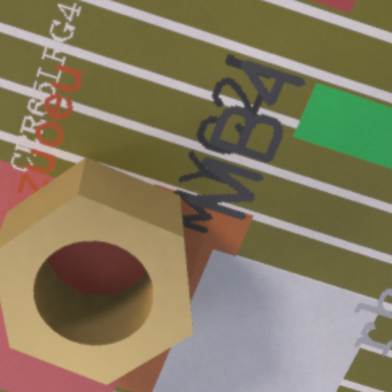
lens-to-nut near (74,315) distance = 17.3 cm.
distant one of point (3,377), point (180,230) = Point (3,377).
extra depth of point (169,373) over point (124,38) = 3.3 cm.
camera range to point (323,186) = 17.5 cm.
point (325,382) z distance from camera = 19.6 cm.
range to point (346,320) = 18.9 cm.
real distance point (3,377) to the nut near (74,315) = 3.3 cm.
